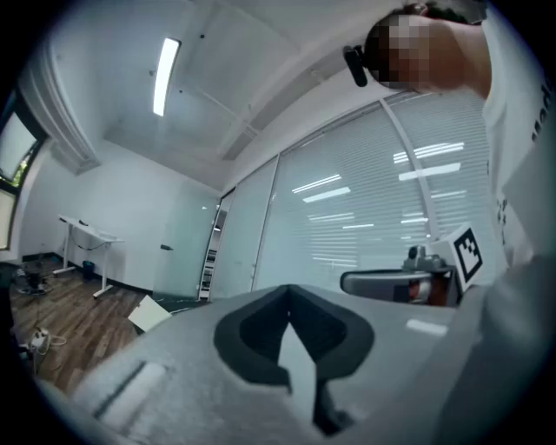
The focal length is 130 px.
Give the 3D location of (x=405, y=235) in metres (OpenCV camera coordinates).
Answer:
(0.515, 0.063, 0.433)

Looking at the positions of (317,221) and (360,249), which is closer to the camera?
(360,249)

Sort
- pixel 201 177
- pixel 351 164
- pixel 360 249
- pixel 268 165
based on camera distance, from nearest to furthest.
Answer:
1. pixel 360 249
2. pixel 351 164
3. pixel 268 165
4. pixel 201 177

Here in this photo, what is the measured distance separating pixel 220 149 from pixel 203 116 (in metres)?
0.808

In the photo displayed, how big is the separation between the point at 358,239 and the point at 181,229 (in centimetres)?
269.2

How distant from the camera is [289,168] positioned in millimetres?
1182

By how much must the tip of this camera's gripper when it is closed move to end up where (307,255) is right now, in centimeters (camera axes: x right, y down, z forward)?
(14.1, 14.8, 64.3)

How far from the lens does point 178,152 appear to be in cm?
220.6

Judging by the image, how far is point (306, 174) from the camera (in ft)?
3.259

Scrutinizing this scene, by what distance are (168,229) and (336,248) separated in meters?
2.646

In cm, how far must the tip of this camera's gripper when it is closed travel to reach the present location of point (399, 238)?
59.4

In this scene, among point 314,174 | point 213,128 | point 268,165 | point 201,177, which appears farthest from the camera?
point 201,177

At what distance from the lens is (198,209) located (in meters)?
2.348

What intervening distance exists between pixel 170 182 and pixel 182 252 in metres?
1.367

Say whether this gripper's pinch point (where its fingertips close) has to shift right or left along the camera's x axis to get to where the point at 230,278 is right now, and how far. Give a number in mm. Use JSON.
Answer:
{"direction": "left", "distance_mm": 567}

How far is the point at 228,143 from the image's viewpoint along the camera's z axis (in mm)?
2408

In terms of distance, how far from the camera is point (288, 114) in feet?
5.217

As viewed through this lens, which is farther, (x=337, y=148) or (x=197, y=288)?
(x=197, y=288)

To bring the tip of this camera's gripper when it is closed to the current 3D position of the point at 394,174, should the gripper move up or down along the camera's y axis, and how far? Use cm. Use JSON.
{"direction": "up", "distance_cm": 29.1}

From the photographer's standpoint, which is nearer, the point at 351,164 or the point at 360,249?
the point at 360,249

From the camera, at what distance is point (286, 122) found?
1.545 metres

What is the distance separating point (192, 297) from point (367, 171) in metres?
3.201

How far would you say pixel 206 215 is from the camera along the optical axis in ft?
8.104

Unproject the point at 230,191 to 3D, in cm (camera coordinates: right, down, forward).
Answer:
(-100.3, -56.6, 240.1)

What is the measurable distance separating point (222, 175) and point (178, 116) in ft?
5.352

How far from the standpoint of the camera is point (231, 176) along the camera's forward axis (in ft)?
8.556

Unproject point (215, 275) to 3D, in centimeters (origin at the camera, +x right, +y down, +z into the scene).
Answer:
(-94.8, 75.9, 164.5)
